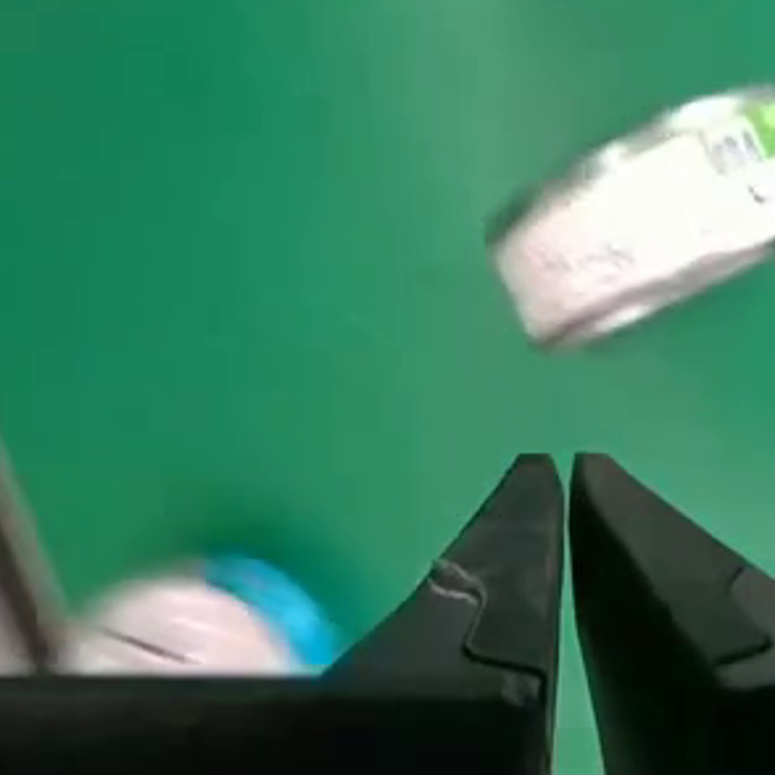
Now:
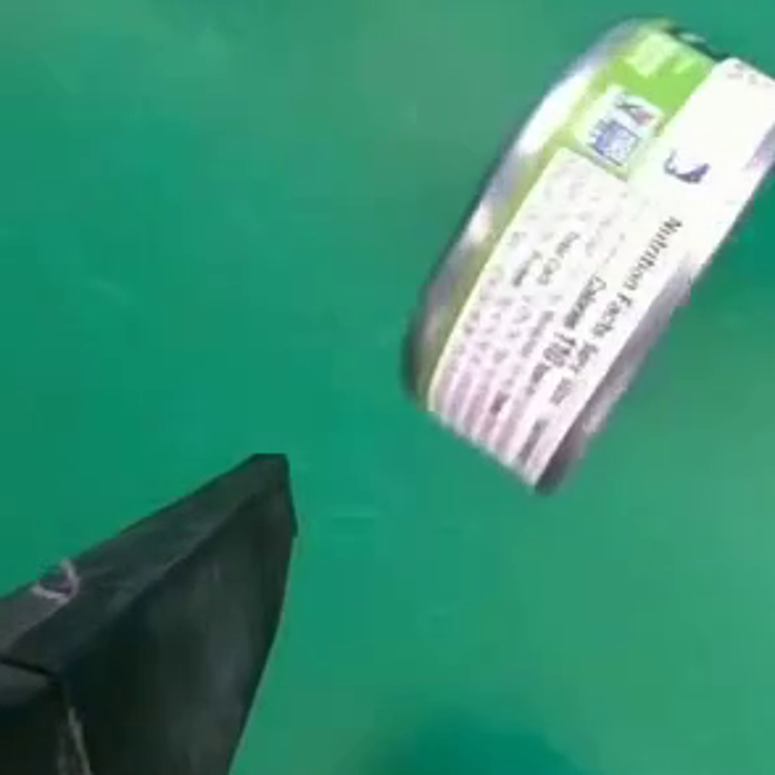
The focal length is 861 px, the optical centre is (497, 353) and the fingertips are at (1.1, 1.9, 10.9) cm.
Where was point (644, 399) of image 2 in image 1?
[656, 331]
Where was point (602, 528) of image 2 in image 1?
[555, 406]
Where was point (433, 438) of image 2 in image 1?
[479, 283]
